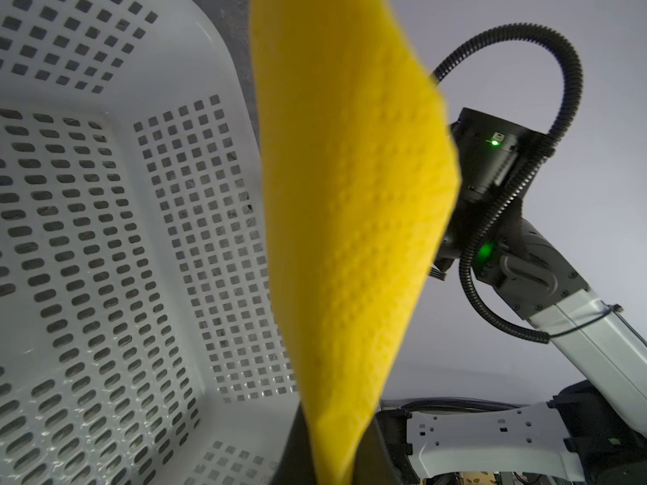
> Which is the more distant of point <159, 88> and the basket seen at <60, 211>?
point <159, 88>
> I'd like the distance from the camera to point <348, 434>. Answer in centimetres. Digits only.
6
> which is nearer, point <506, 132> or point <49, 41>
point <49, 41>
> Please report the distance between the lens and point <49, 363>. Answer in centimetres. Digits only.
17
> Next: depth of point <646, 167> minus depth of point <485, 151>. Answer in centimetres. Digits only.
26
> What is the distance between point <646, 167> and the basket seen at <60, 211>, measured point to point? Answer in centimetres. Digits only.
81
